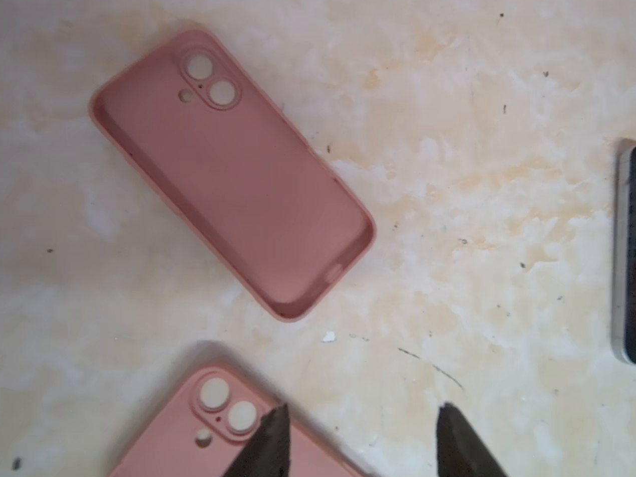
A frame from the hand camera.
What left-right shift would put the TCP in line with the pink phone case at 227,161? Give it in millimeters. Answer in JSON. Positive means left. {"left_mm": 72}
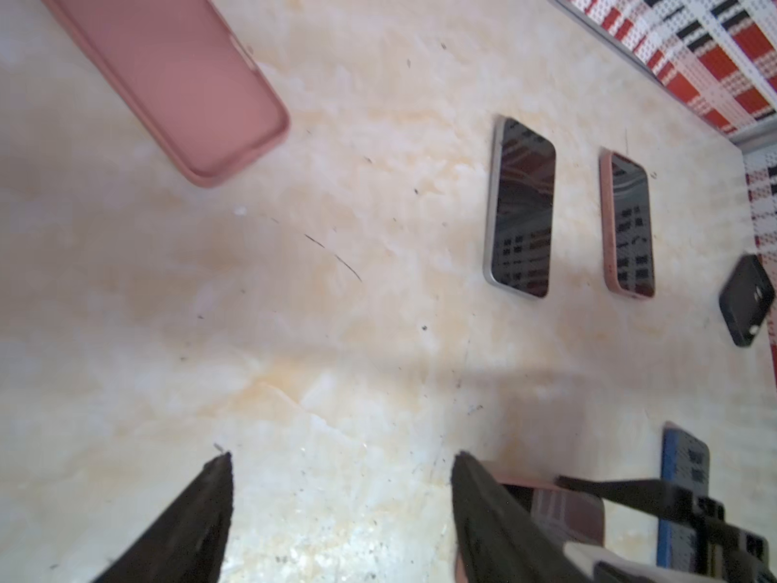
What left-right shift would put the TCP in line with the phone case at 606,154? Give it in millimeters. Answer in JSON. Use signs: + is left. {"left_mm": -295}
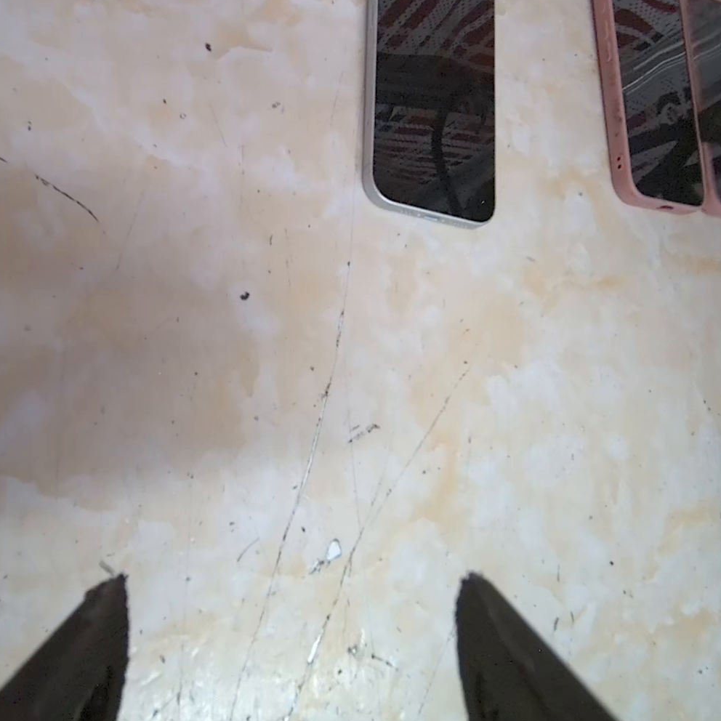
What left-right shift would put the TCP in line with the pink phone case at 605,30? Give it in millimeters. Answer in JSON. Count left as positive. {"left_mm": -192}
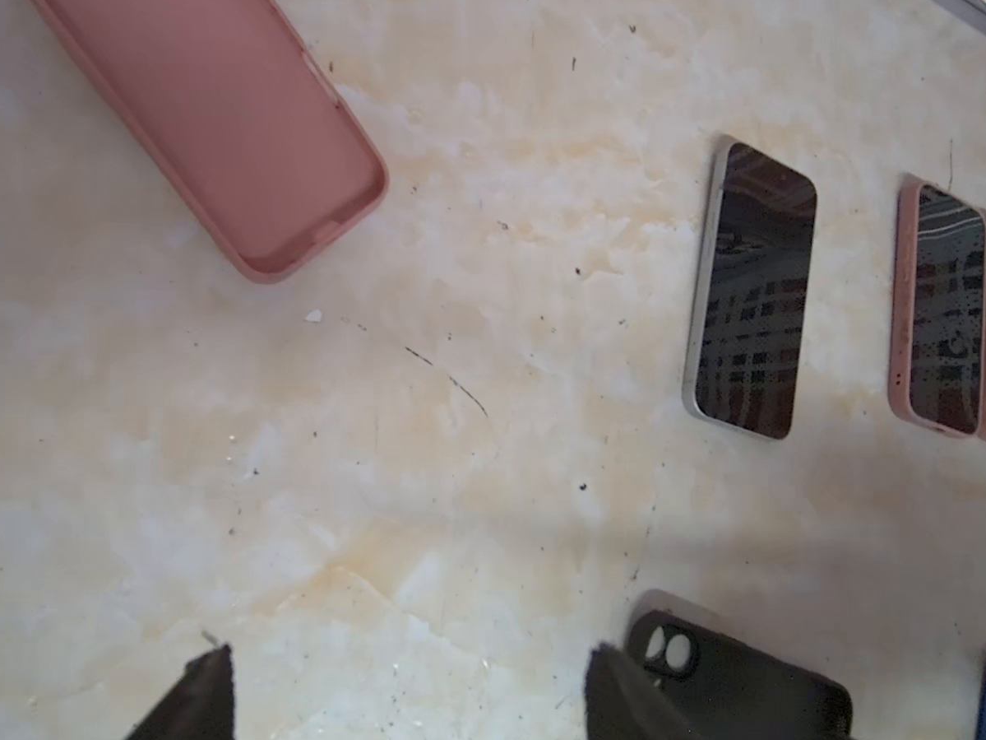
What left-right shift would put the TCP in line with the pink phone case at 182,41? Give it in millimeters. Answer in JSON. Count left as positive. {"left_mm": 85}
